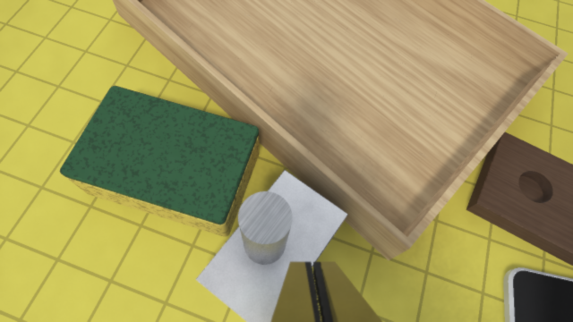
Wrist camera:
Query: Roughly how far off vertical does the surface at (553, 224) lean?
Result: 90 degrees
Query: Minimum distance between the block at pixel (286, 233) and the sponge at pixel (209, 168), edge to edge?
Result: 0.7 centimeters
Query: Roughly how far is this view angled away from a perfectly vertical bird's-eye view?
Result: 25 degrees
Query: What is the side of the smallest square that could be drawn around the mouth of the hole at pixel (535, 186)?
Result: 2.3 centimeters
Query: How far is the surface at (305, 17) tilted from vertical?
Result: 90 degrees
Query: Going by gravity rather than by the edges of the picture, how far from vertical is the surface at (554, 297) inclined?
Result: 90 degrees
